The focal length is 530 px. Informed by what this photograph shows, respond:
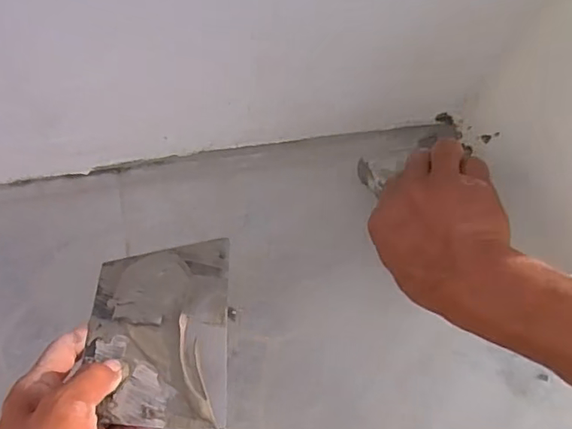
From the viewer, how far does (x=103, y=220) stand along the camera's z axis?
1.537 ft

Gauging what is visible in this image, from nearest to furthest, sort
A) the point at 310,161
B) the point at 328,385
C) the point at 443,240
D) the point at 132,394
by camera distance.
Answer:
the point at 132,394, the point at 443,240, the point at 328,385, the point at 310,161

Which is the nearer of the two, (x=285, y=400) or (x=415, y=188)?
(x=415, y=188)

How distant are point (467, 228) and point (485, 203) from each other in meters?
0.025

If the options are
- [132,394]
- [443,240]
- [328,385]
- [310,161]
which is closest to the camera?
[132,394]

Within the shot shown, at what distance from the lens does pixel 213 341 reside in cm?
31.7

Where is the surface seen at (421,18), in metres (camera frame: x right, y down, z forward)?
(0.098, -0.146, 0.439)

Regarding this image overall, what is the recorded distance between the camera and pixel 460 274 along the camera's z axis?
0.333m

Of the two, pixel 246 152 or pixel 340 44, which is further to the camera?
pixel 246 152

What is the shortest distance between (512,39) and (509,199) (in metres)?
0.136

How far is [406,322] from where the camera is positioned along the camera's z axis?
1.519 feet

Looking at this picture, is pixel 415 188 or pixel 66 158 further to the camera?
pixel 66 158

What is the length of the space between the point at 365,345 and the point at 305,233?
109mm

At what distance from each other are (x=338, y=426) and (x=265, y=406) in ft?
0.204

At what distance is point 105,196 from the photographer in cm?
47.5

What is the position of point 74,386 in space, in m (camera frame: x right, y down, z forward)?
(-0.110, 0.090, 0.258)

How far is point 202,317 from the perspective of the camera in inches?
13.03

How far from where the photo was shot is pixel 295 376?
45.1 cm

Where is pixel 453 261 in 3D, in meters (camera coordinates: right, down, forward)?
(0.098, 0.030, 0.338)

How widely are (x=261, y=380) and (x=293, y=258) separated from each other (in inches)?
4.30

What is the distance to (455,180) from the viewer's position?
0.381m

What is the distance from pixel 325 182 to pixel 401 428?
0.219 metres

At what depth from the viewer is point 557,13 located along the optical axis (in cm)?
40.5
